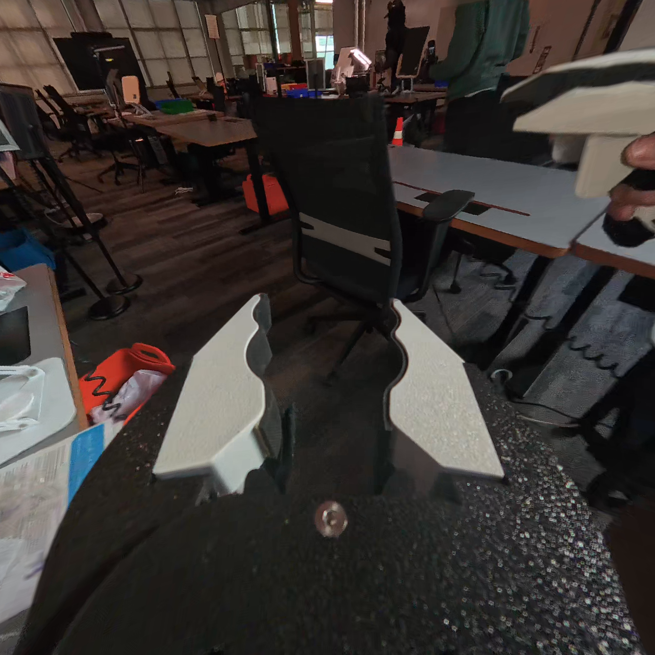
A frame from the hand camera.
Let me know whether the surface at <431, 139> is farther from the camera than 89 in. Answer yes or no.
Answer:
Yes.
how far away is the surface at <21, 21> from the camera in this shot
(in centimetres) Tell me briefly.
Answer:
The z-distance from the camera to the surface at <21, 21> is 467.4 cm.
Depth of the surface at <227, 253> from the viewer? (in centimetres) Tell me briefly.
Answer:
The distance between the lens and the surface at <227, 253> is 234.9 cm.
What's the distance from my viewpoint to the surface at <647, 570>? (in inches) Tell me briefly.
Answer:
The camera is separated from the surface at <647, 570> by 9.8 in.
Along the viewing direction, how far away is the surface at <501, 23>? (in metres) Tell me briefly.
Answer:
The camera sees the surface at <501, 23> at a depth of 1.960 m.
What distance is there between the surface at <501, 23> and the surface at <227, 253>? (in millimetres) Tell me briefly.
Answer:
Straight-line distance, the surface at <501, 23> to the surface at <227, 253>: 2627 mm.
